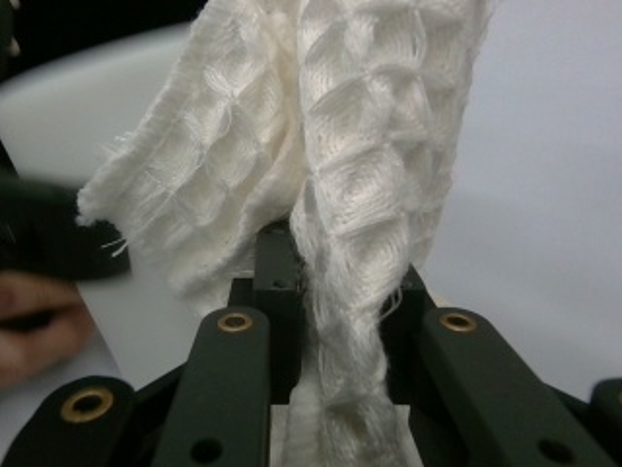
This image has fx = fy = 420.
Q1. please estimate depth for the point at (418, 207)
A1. 84 mm.

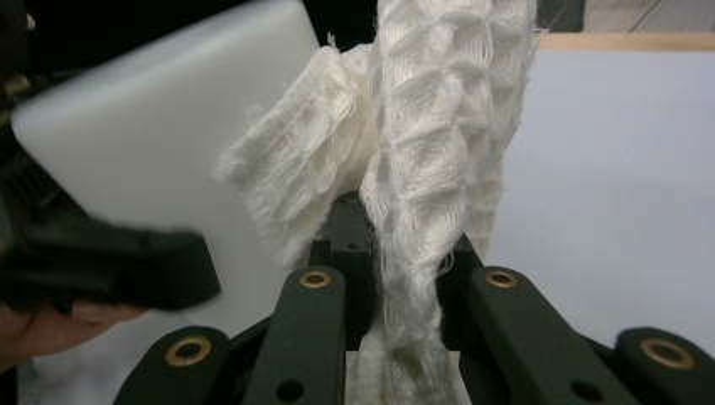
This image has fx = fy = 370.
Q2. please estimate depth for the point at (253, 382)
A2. 49 mm.

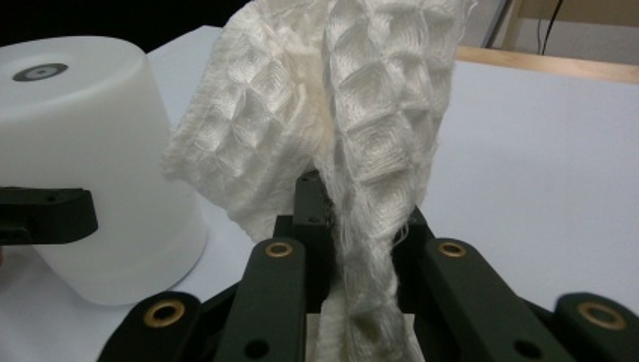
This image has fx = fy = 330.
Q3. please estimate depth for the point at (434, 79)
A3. 78 mm.

